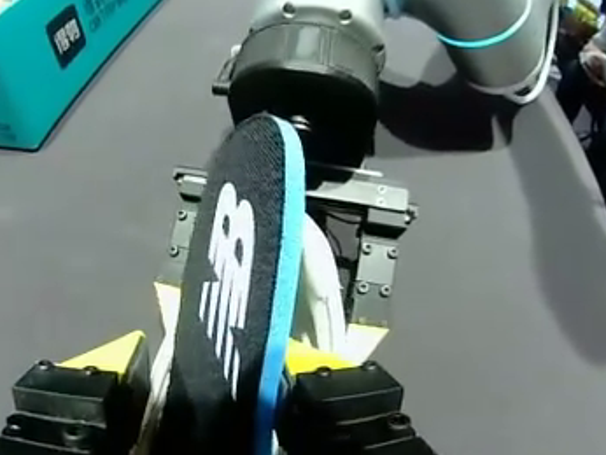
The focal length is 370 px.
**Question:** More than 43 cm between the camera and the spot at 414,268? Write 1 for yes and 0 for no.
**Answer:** 0

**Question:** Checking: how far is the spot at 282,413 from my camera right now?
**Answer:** 9.1 cm

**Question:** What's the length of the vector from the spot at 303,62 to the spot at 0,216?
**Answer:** 28.7 cm

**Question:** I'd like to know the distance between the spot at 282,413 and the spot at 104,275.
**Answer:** 19.3 cm

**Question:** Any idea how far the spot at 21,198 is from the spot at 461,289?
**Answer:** 36.7 cm

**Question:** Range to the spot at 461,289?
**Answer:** 25.4 cm

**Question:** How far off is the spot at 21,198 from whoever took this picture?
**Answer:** 25.6 cm

